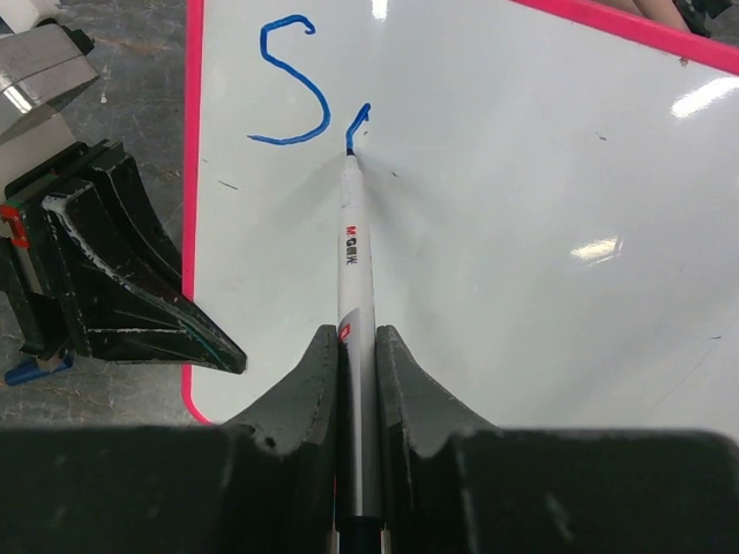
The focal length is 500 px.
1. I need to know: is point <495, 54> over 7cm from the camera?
yes
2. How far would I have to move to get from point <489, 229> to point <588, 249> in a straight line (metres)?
~0.035m
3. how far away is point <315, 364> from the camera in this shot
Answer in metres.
~0.108m
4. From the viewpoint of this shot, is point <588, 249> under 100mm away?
no
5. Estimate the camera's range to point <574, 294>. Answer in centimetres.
~18.8cm
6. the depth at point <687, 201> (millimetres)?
~159mm
